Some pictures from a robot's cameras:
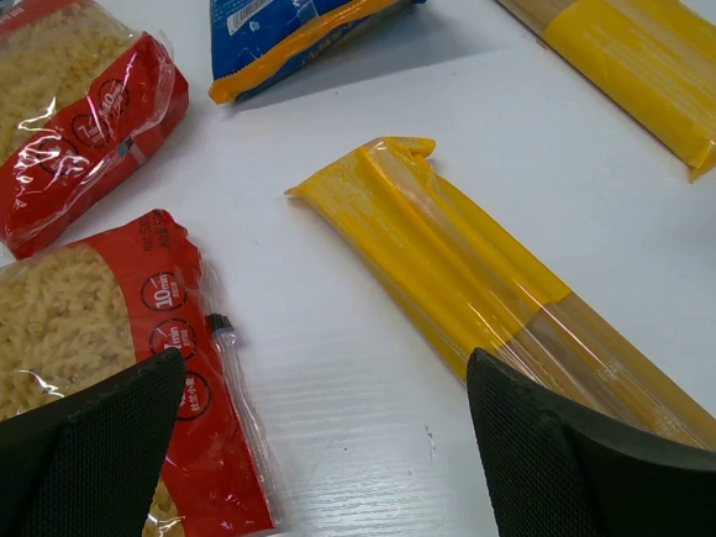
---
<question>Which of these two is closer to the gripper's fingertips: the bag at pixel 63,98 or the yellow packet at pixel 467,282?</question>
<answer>the yellow packet</answer>
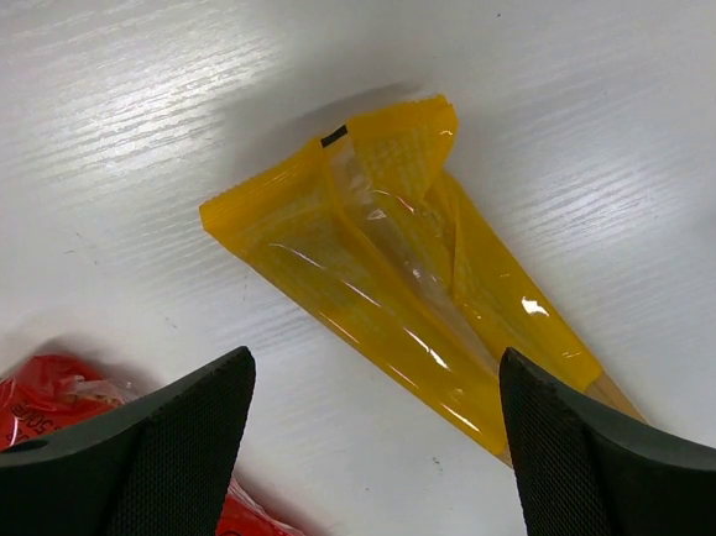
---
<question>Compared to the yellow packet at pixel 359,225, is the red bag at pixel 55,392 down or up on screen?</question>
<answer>down</answer>
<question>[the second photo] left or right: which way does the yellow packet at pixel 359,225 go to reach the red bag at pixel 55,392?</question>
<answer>left</answer>
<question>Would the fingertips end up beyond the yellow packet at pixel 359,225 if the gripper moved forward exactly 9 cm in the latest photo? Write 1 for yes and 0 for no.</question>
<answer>1</answer>
